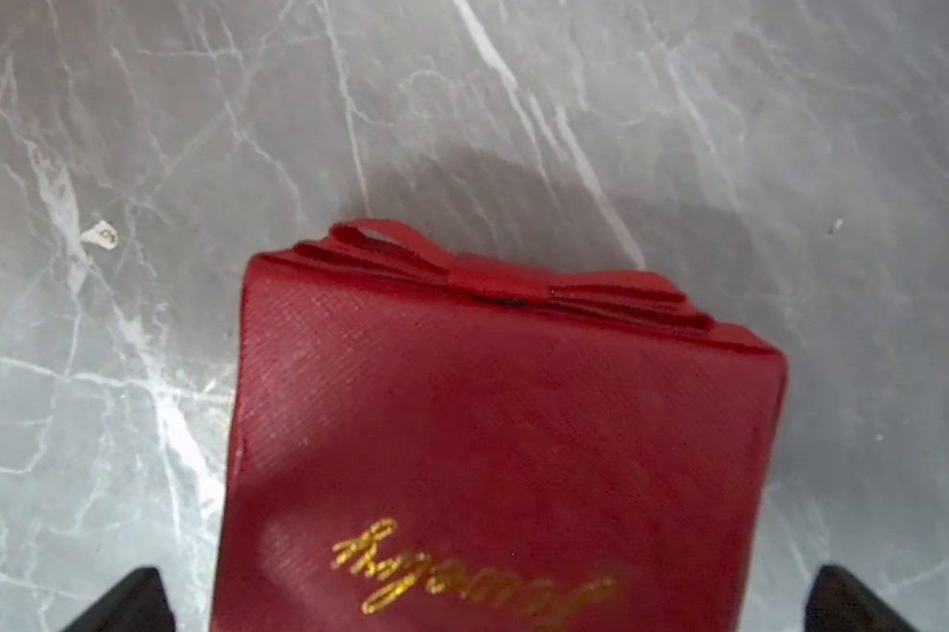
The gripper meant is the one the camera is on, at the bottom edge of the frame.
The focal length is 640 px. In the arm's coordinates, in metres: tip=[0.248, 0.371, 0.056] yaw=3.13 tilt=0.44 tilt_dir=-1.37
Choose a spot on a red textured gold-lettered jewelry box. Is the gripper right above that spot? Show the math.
Red textured gold-lettered jewelry box: at (501, 434)
Spot straight below the gripper: (493, 581)
Offset right in the image ≈ 0.001 m
Offset up in the image ≈ 0.021 m
Image right, in the arm's axes = (cos(yaw), sin(yaw)) = (cos(3.13), sin(3.13)) = (-1.000, 0.012)
Image up, in the arm's axes = (-sin(yaw), cos(yaw)) = (-0.012, -1.000)
Move = offset right × image right + offset up × image up = 0.001 × (-1.000, 0.012) + 0.021 × (-0.012, -1.000) = (-0.001, -0.021) m
New position = tip + move = (0.248, 0.371) + (-0.001, -0.021) = (0.247, 0.350) m
Distance to move = √((-0.001)² + (-0.021)²) = 0.021 m
Lined up (within 0.02 m)? 0.021 ≥ 0.02, so no
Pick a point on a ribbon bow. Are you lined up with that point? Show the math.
Ribbon bow: at (393, 252)
Spot straight below the gripper: (493, 581)
Offset right in the image ≈ -0.019 m
Offset up in the image ≈ 0.047 m
Image right, in the arm's axes = (cos(yaw), sin(yaw)) = (cos(3.13), sin(3.13)) = (-1.000, 0.012)
Image up, in the arm's axes = (-sin(yaw), cos(yaw)) = (-0.012, -1.000)
Move = offset right × image right + offset up × image up = -0.019 × (-1.000, 0.012) + 0.047 × (-0.012, -1.000) = (0.018, -0.047) m
New position = tip + move = (0.248, 0.371) + (0.018, -0.047) = (0.266, 0.324) m
Distance to move = √(0.018² + (-0.047)²) = 0.050 m
Lined up (within 0.02 m)? 0.050 ≥ 0.02, so no
